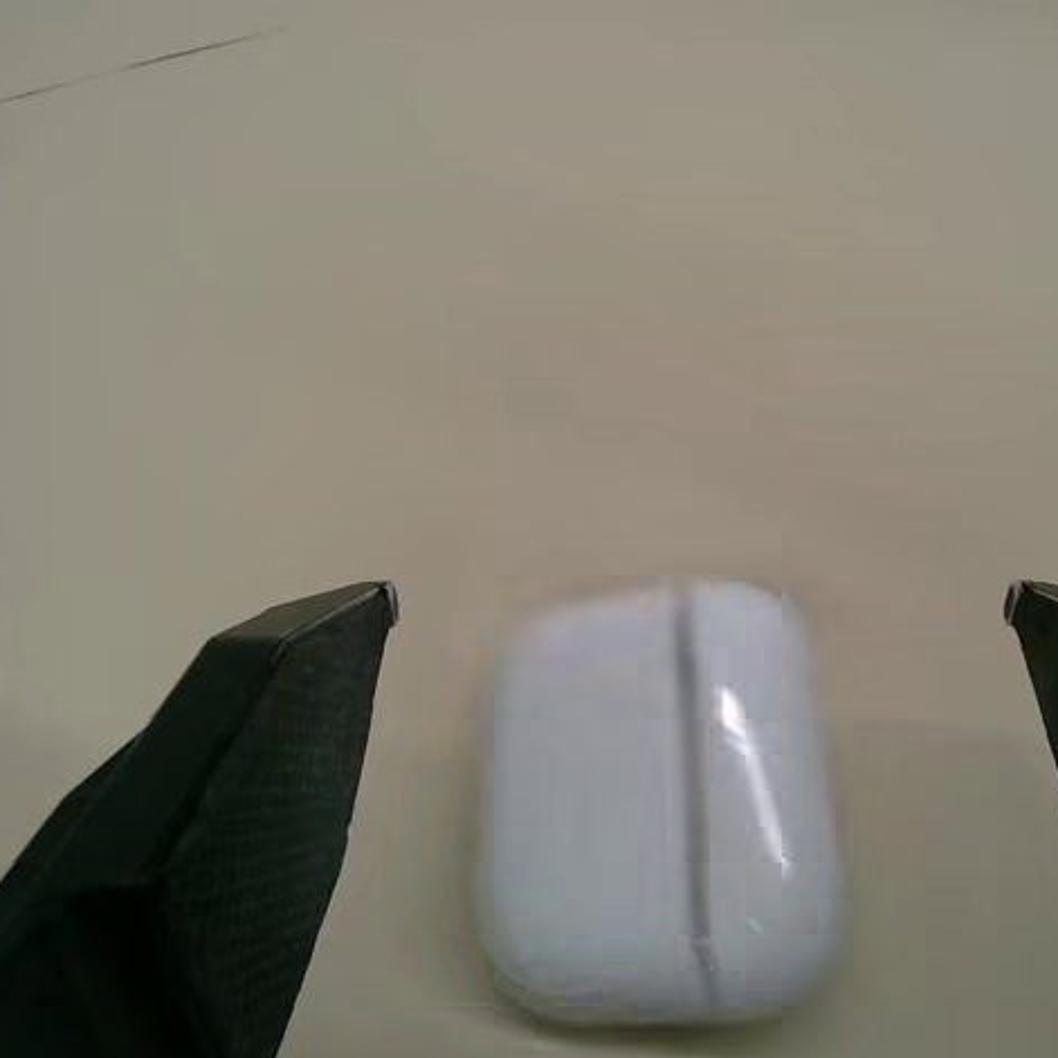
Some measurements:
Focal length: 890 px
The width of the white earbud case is 4.0 cm.
